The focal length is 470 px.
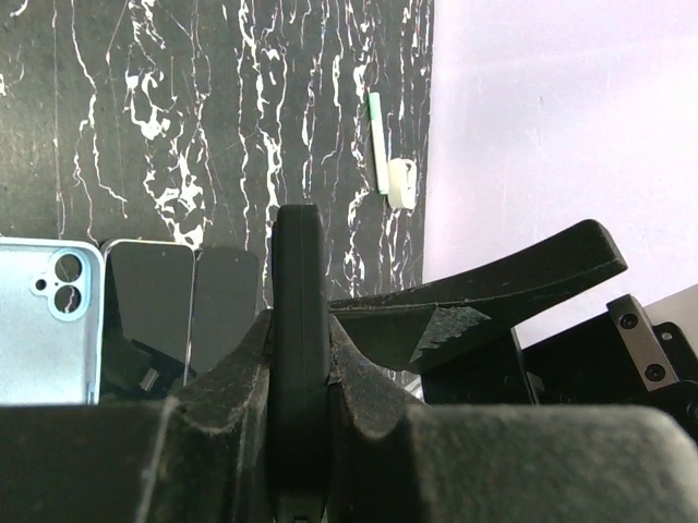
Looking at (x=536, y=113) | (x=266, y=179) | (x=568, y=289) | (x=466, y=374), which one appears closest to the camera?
(x=568, y=289)

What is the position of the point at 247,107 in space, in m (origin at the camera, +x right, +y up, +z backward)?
(-0.083, 0.125, -0.377)

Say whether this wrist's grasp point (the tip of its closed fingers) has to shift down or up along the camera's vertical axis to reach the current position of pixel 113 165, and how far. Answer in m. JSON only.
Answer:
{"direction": "up", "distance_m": 0.078}

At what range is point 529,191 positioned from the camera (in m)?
0.733

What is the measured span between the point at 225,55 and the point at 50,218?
7.27 inches

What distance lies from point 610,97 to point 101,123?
661mm

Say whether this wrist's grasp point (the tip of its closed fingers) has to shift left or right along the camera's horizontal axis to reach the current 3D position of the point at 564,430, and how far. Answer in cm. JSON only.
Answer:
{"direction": "right", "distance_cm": 3.1}

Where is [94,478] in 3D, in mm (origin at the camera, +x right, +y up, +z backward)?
(-17, -14, -30)

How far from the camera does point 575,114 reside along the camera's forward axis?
2.283ft

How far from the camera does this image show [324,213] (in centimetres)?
49.6

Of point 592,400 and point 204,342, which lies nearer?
point 592,400

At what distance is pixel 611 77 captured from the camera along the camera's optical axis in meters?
0.672

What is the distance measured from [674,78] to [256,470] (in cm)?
76.1

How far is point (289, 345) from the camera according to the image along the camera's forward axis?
0.100 m

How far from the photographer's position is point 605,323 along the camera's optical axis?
0.192 meters

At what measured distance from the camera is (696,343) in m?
0.178

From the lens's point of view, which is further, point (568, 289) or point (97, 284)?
point (97, 284)

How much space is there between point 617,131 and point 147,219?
2.098 ft

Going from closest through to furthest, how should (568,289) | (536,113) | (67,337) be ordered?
(568,289) → (67,337) → (536,113)

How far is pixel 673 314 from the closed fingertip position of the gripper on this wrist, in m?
0.139

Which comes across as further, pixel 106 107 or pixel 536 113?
pixel 536 113

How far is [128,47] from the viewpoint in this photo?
27.8cm

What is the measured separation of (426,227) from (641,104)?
32.8 centimetres

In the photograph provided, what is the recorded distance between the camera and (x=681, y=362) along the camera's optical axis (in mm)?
172

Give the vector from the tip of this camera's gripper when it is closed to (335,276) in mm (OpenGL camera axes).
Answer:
(0, 3, -376)

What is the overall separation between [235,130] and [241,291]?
130 millimetres

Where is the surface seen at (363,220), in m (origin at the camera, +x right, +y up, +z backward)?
(0.016, 0.049, -0.578)
